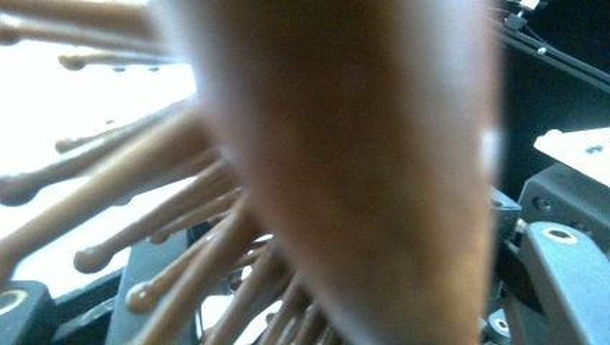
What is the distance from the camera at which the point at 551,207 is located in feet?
0.510

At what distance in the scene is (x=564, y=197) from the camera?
5.87 inches

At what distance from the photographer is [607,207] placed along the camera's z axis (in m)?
0.137

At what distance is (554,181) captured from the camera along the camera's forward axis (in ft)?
0.507
